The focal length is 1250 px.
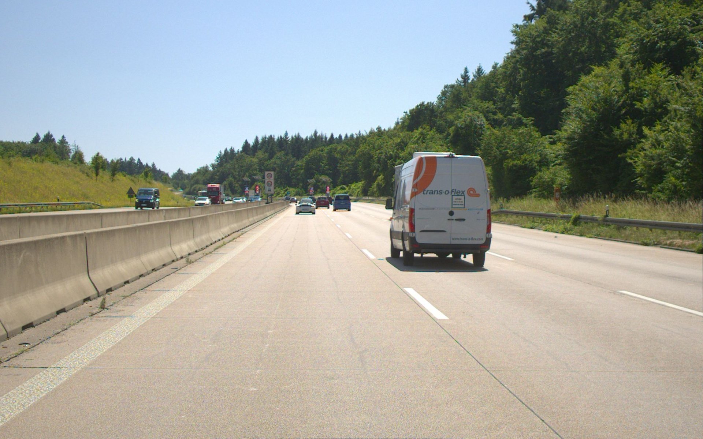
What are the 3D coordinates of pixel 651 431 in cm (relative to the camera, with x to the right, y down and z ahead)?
(214, 153, 889)

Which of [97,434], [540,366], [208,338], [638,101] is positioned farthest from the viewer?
[638,101]

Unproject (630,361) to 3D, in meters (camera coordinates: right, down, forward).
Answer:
(2.87, 1.49, 12.80)

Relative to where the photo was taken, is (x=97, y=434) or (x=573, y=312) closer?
(x=97, y=434)

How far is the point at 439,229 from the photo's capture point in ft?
89.8

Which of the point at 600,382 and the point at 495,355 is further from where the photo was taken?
the point at 495,355

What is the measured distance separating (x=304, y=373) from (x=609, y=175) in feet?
211

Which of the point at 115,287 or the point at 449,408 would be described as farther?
the point at 115,287

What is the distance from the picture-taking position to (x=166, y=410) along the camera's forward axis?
31.3 feet

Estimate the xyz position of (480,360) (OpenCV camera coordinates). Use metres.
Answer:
(1.33, 1.47, 12.71)

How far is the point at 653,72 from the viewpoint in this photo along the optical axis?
2967 inches

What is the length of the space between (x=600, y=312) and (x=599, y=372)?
6570mm

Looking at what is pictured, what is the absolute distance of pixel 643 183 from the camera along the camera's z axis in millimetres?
70891

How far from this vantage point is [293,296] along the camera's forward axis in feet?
68.7

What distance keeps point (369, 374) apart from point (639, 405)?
270 centimetres

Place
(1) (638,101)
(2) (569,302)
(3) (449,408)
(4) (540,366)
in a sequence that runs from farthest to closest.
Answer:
(1) (638,101) > (2) (569,302) > (4) (540,366) > (3) (449,408)

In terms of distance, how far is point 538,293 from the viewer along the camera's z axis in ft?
72.6

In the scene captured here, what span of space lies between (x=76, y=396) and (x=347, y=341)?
468 centimetres

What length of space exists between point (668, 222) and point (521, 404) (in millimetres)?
39323

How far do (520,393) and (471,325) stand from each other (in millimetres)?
5892

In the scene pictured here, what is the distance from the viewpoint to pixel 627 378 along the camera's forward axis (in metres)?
11.6

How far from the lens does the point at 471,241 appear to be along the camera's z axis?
27401mm

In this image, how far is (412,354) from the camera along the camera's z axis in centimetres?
1326
